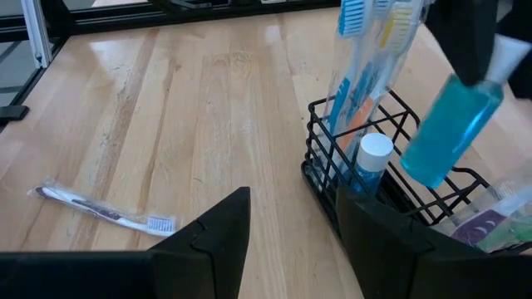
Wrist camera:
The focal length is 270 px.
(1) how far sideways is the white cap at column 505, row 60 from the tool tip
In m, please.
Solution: 0.111 to the right
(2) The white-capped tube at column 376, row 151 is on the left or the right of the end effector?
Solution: right
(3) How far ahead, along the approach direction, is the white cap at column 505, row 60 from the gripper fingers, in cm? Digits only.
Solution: 4.9
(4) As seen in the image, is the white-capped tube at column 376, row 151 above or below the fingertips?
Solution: above
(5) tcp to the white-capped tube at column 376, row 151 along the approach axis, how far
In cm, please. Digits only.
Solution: 8.3
